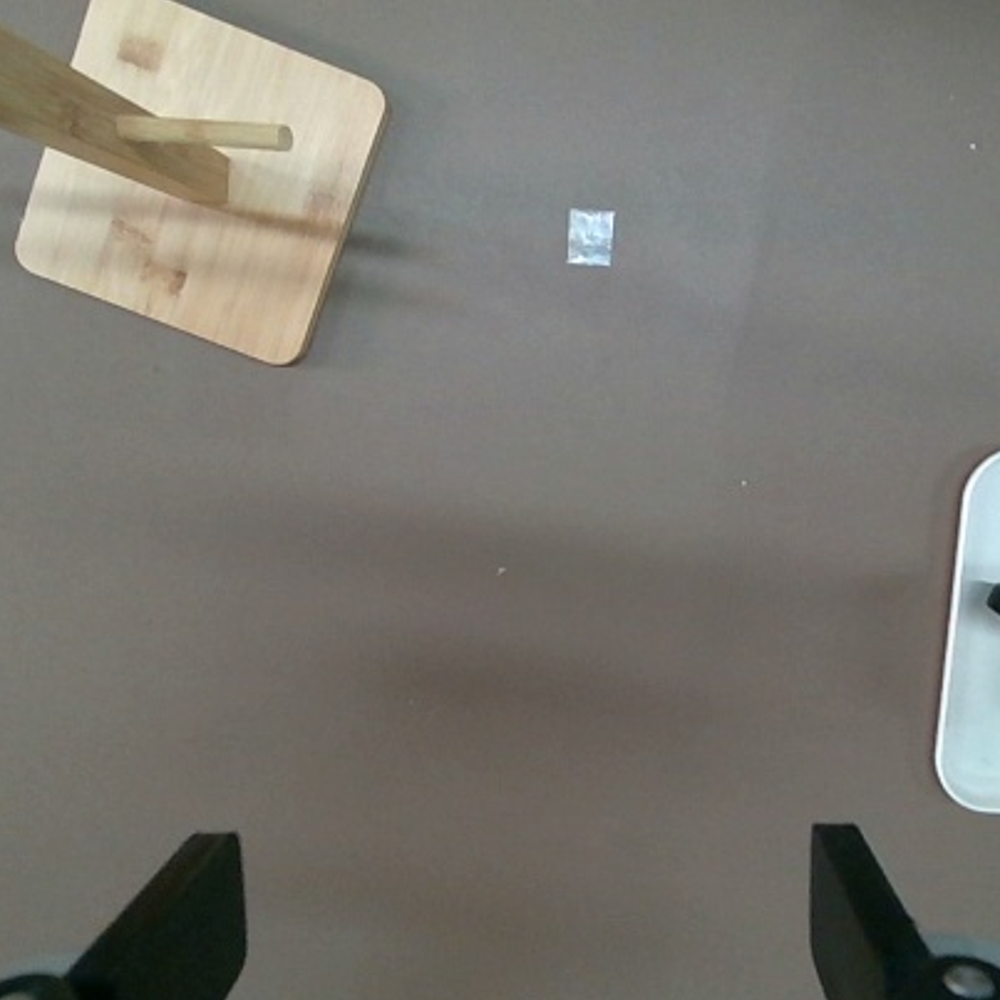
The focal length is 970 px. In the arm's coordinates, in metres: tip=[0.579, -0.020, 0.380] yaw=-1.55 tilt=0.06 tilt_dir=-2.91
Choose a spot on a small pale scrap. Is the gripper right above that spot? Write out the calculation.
Small pale scrap: pixel (589, 227)
Where the gripper would land: (567, 495)
Gap right in the image: about 0.015 m
Gap up in the image: about 0.148 m
Image right, in the arm's axes = (cos(yaw), sin(yaw)) = (cos(-1.55), sin(-1.55)) = (0.021, -1.000)
Image up, in the arm's axes = (-sin(yaw), cos(yaw)) = (1.000, 0.021)
Move = gap right * image right + gap up * image up = 0.015 * (0.021, -1.000) + 0.148 * (1.000, 0.021) = (0.148, -0.012) m
Target = tip + move = (0.579, -0.020) + (0.148, -0.012) = (0.727, -0.032) m
Length of the move = sqrt(0.148^2 + (-0.012)^2) = 0.148 m
Lined up (within 0.02 m)? 0.148 >= 0.02, so no
